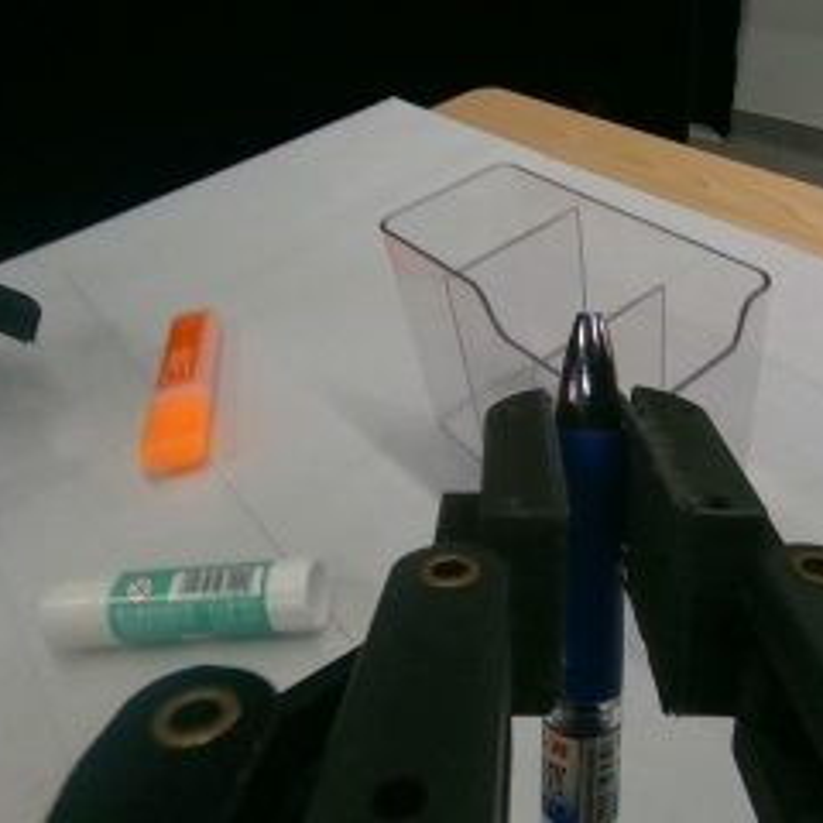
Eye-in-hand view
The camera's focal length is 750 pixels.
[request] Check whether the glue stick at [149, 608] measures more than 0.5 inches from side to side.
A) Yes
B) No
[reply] A
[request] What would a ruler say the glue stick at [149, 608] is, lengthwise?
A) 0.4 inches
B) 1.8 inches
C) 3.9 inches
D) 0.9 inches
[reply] C
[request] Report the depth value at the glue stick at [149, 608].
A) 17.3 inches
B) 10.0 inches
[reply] B
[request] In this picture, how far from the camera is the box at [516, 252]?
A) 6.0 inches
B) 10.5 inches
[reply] B
